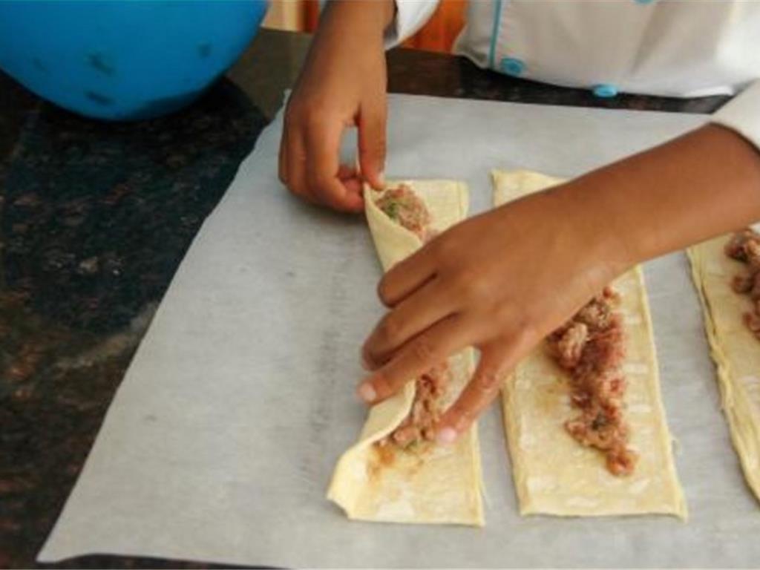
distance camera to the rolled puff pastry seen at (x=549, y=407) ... 33.6 inches
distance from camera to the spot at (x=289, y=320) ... 34.9 inches
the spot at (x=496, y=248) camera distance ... 30.3 inches
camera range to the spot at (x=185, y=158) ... 39.1 inches
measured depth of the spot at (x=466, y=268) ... 30.2 inches
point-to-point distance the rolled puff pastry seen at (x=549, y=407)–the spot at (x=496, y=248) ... 5.2 inches
